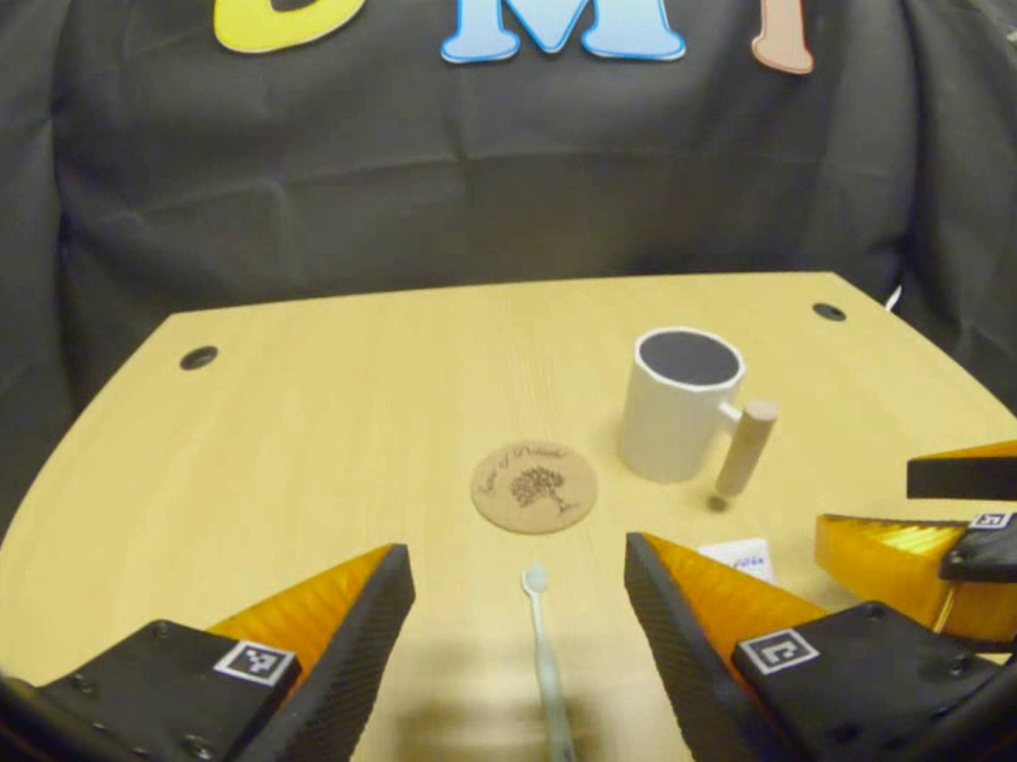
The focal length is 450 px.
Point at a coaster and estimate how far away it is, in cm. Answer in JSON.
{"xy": [532, 479], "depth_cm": 33.0}
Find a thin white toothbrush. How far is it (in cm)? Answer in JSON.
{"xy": [532, 589], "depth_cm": 25.0}
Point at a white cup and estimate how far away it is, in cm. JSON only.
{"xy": [689, 370], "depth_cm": 31.6}
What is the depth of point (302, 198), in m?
0.63
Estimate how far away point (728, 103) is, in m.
0.58
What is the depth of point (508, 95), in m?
0.58
